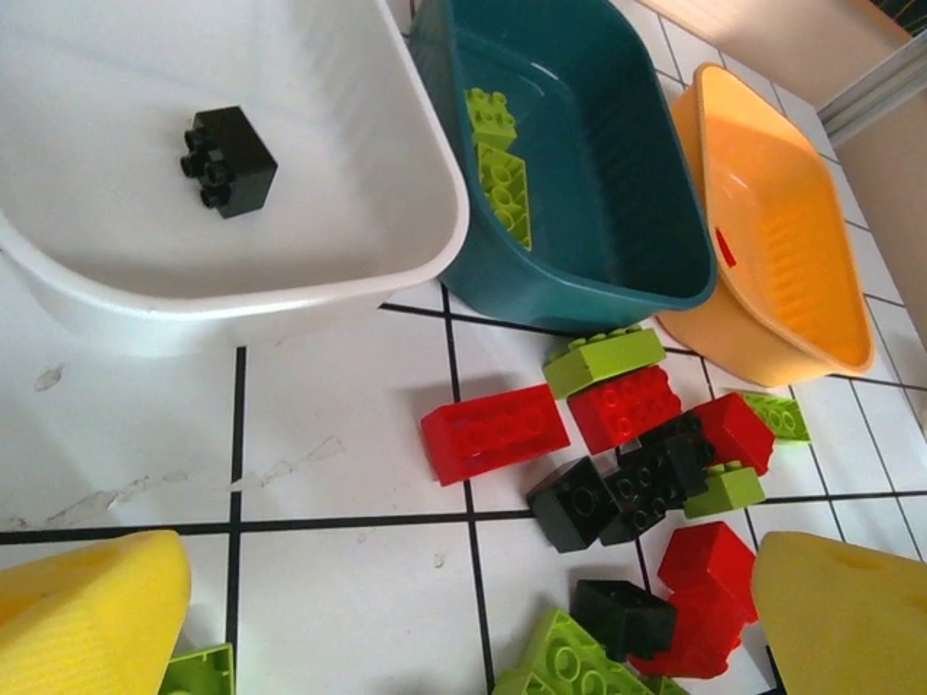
Measuring the gap starting at the lime green brick at (777,411) and ending at the gripper, which direction would the ruler point, from the camera's view, right or left?
left
Suppose the teal bin at (619,254) gets bumped rightward in the photo. Does that move it toward the centre?
no
